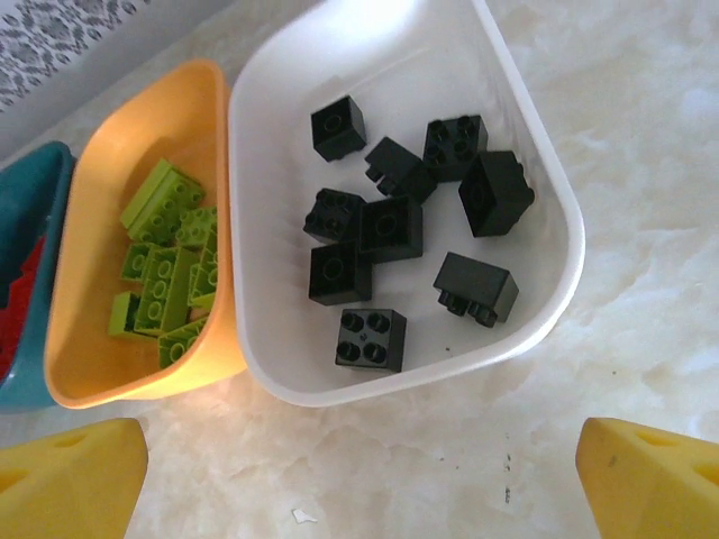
Of the surface at 278,336 and the surface at 242,55, the one in front from the camera's view is the surface at 278,336.
Of the surface at 653,298 and the surface at 335,495, the one in front from the camera's view is the surface at 653,298.
Of the surface at 26,134 and the surface at 534,244, the one in front from the camera's view is the surface at 534,244.
The segment joining the surface at 653,298 and the surface at 335,495 has a length of seven inches.
